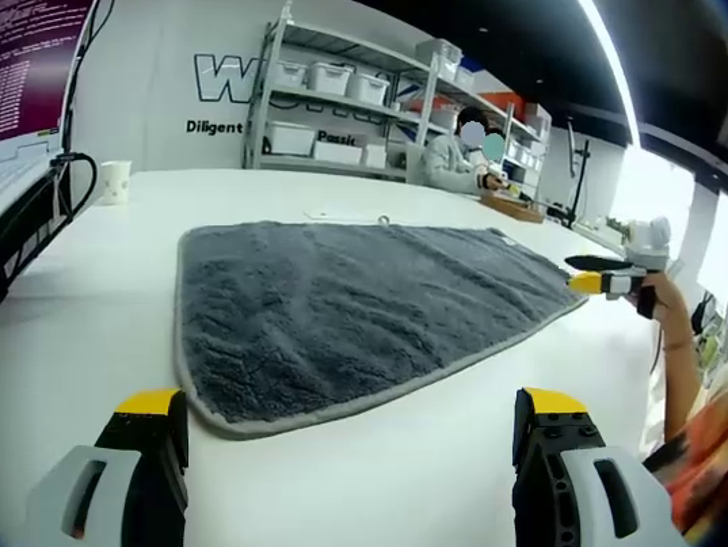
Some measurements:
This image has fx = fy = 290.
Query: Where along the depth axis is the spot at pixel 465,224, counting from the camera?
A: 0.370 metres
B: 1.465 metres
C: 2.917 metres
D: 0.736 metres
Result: D
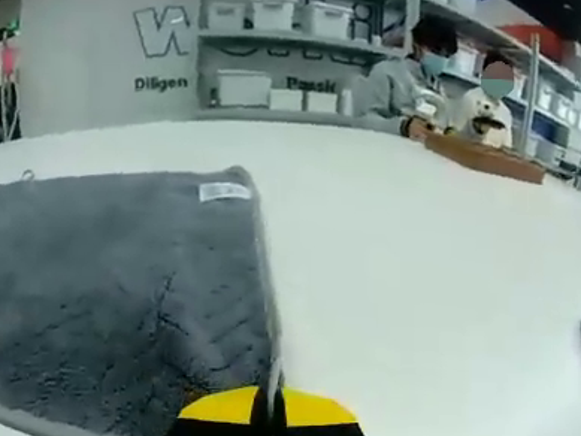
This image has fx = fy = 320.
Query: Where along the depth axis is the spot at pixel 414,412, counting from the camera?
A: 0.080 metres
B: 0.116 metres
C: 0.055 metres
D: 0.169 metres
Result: B
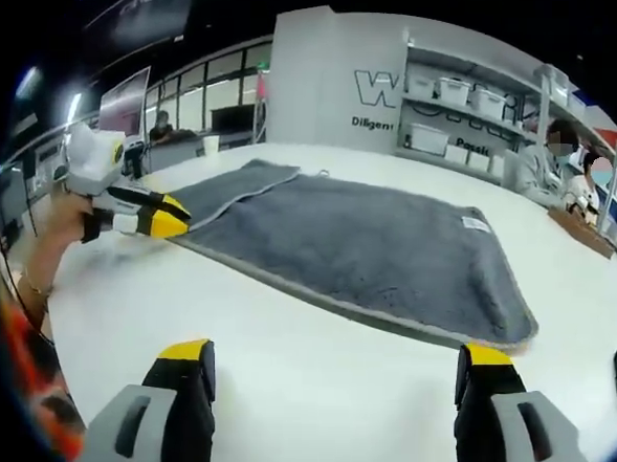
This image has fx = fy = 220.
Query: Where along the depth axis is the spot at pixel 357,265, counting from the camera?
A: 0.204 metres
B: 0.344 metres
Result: A
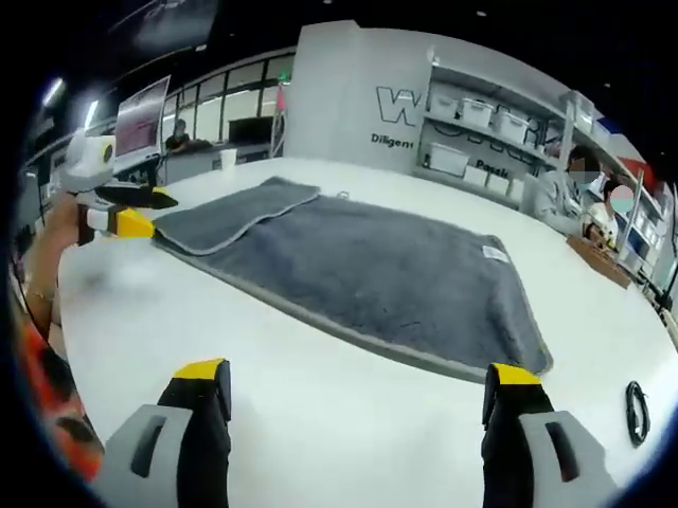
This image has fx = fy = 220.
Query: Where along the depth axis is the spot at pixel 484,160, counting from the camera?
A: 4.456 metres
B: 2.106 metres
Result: B
